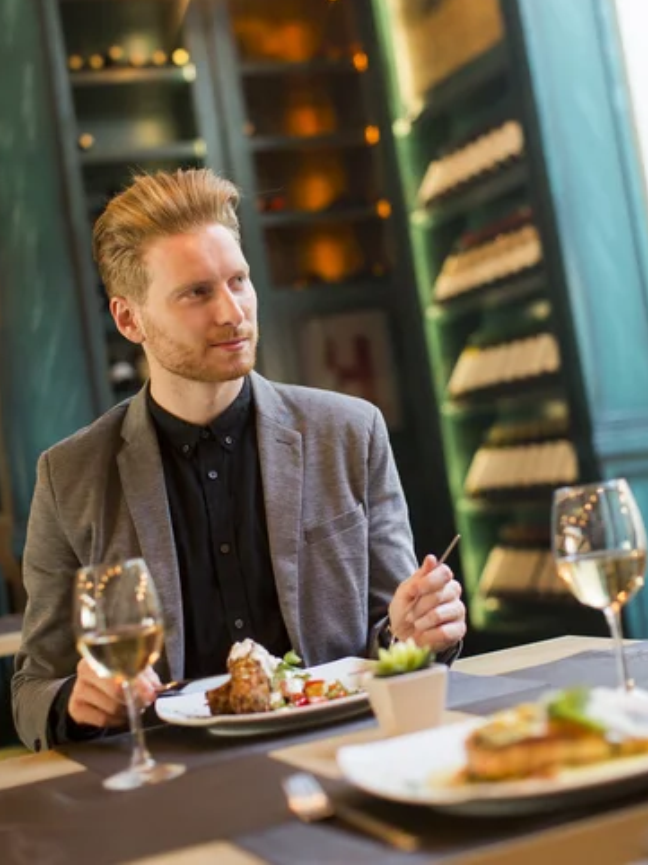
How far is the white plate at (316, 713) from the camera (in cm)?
154.9
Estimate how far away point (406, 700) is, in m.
1.359
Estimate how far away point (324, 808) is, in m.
1.147
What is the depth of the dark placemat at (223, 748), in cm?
154.0
